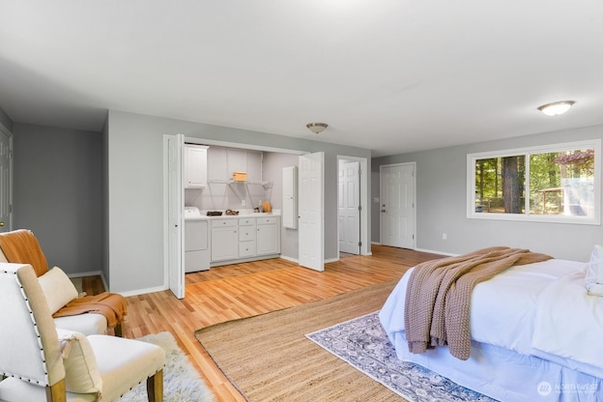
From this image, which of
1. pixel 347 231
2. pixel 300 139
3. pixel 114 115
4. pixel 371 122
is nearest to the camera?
pixel 114 115

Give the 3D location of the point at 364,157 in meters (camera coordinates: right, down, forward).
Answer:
(1.38, -0.94, 6.44)

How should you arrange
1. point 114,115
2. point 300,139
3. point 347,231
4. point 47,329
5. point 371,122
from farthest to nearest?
point 347,231 > point 300,139 > point 371,122 > point 114,115 > point 47,329

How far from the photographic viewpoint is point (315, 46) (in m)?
2.13

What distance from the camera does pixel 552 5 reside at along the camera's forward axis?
1676 mm

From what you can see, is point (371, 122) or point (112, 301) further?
point (371, 122)

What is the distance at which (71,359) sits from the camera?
4.04 feet

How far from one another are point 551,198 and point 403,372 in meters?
4.69

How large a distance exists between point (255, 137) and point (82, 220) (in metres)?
3.12

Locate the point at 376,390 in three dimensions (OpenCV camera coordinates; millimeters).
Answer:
(490, 1242, 1939)

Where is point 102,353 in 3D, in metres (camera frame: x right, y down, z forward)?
(-1.01, 0.77, 1.49)

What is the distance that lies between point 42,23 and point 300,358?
2902mm

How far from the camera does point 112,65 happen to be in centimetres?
243

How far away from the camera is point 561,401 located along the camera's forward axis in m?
1.63

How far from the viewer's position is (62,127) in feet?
15.0

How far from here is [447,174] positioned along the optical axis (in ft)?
20.8

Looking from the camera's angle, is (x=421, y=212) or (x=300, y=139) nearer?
(x=300, y=139)

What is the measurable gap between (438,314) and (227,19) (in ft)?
7.66

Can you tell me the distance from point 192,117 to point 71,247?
2.96 meters

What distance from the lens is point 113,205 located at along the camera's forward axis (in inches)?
143

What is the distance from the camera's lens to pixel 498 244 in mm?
5575

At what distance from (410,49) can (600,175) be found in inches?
175

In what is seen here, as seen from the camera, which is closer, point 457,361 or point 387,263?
point 457,361
